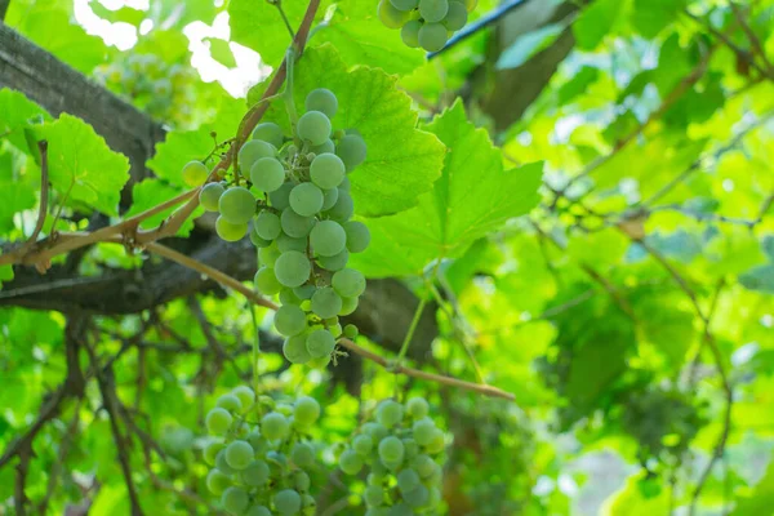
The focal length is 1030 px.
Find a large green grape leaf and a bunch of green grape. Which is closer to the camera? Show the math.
Large green grape leaf: at (379, 129), depth ≈ 50.6 cm
Bunch of green grape: at (299, 226), depth ≈ 44.3 cm
Comparison: 44.3 < 50.6
Closer: bunch of green grape
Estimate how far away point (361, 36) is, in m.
0.553
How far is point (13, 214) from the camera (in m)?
0.697
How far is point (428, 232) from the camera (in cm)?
66.4
